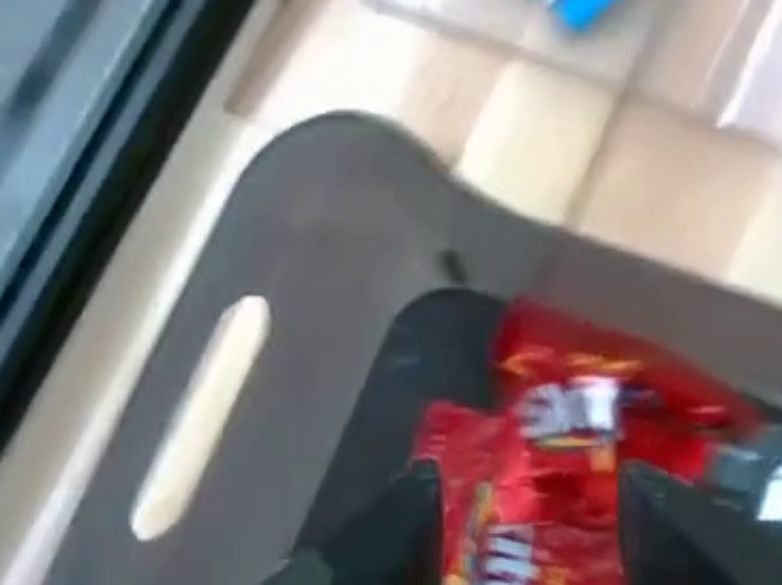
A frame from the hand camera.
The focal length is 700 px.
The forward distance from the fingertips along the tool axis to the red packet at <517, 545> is 5 cm.
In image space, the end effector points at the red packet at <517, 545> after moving down.
